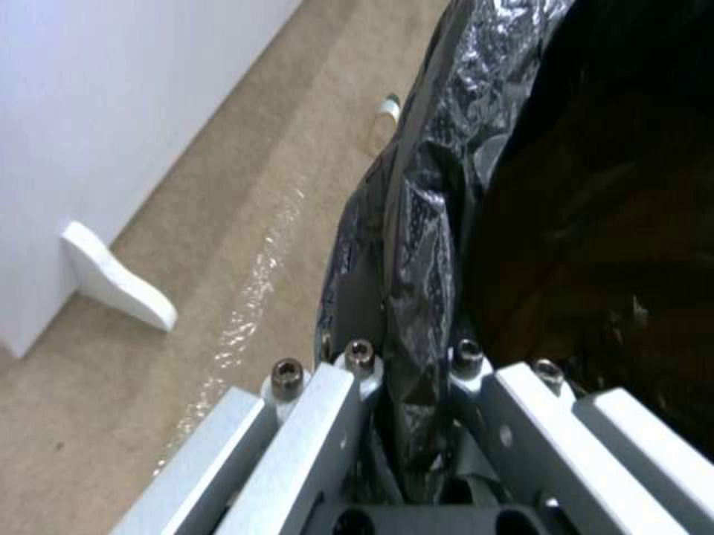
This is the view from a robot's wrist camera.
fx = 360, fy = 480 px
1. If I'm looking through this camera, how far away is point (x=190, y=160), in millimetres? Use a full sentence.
From the viewpoint of this photo, point (x=190, y=160) is 713 millimetres away.
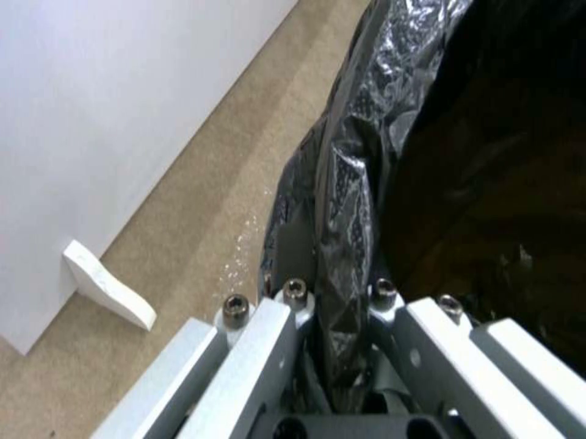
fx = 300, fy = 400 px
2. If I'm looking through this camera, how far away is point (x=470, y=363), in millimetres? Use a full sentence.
From the viewpoint of this photo, point (x=470, y=363) is 73 millimetres away.
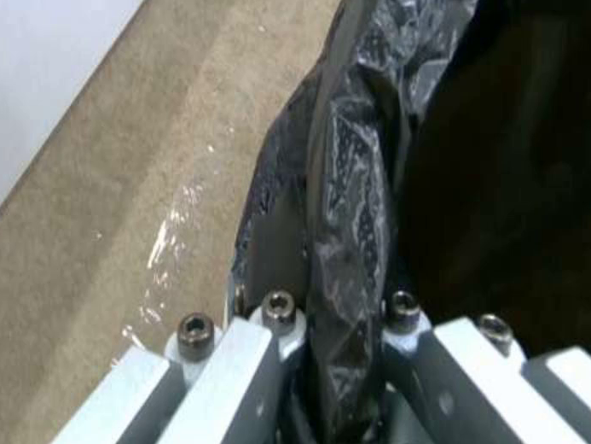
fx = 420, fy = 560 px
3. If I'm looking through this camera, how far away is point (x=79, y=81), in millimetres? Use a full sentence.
From the viewpoint of this photo, point (x=79, y=81) is 600 millimetres away.
